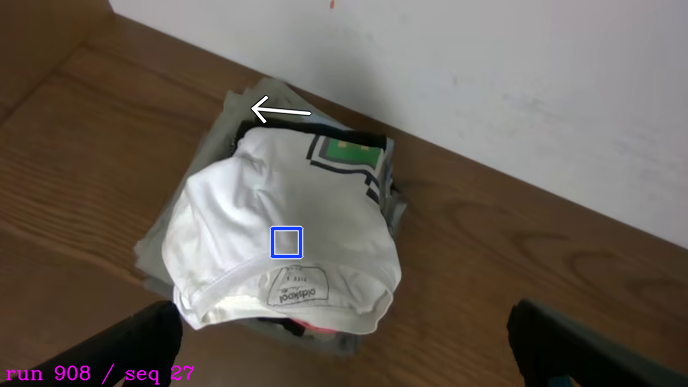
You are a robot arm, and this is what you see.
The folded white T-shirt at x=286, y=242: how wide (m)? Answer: 0.222 meters
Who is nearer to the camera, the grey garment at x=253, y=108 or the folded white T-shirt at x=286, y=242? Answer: the folded white T-shirt
